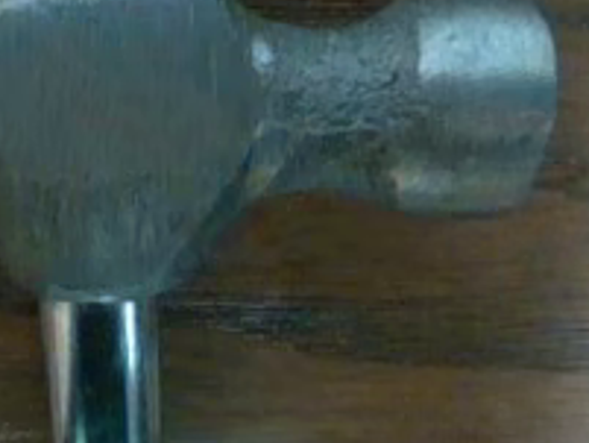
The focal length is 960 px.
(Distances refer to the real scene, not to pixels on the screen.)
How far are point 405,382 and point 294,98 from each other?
0.108ft

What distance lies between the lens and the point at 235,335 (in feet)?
0.279

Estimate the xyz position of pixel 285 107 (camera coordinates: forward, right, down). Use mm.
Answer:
(67, -1, -8)

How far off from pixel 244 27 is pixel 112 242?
0.69 inches

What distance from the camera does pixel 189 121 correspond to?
0.067m

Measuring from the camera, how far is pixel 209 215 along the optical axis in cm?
7.0

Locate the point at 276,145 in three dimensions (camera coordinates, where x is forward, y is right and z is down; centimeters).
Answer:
(6.8, -0.2, -0.5)

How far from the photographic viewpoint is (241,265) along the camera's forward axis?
0.084m

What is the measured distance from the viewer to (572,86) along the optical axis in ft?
0.276

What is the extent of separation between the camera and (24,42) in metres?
0.065

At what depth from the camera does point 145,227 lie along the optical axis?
0.069 meters

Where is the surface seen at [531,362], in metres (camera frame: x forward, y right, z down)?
(0.090, 0.021, 0.013)

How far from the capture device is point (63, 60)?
65mm

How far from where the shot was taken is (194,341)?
3.33 inches

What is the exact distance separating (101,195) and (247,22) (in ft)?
0.051

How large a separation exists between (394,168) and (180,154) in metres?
0.015
